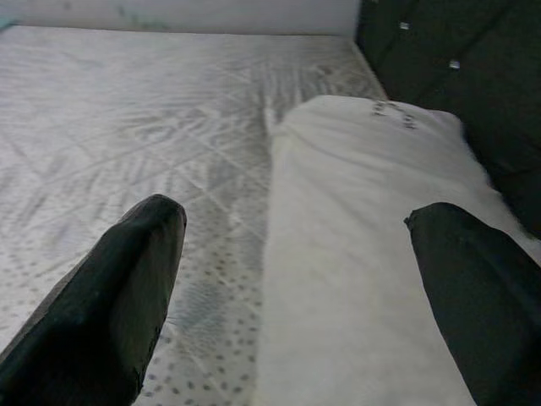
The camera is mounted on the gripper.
Out of pixel (313, 255) and pixel (20, 122), the one further from the camera is pixel (20, 122).
The depth of pixel (270, 356) is 32.4 centimetres.
Pixel (215, 199) lies at roughly 62.1 centimetres from the camera.
The distance between the lens and pixel (44, 235) is 54.2 centimetres.
